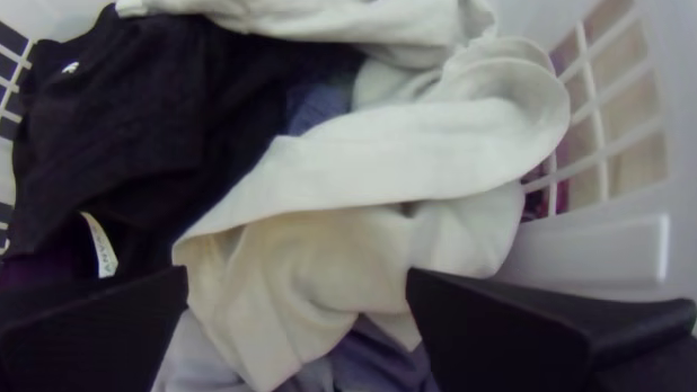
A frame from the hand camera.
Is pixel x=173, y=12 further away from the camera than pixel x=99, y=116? yes
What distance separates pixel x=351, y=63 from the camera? 17.1 cm
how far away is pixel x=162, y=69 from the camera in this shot 13.2 cm
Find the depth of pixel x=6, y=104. 19.7 cm
